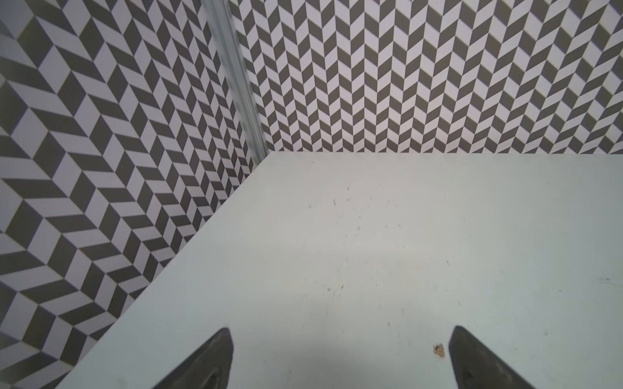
Operator: distance from camera to pixel (466, 367)?
Robot: Pixel (466, 367) sits about 8.2 centimetres away.
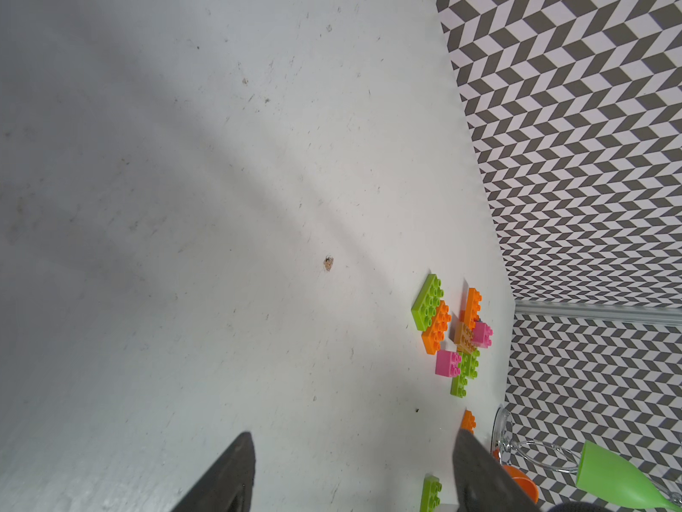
Operator: distance from camera to pixel (11, 228)?
Robot: Pixel (11, 228) sits about 9.8 centimetres away.
